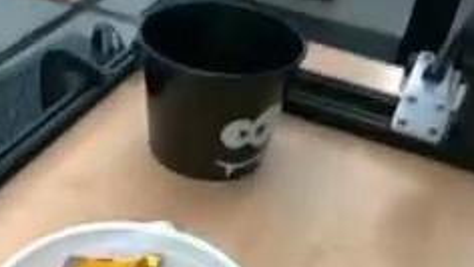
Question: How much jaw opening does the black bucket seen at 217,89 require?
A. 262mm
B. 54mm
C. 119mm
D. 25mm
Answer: C.

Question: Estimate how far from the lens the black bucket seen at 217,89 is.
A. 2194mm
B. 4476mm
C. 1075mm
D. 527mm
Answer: D.

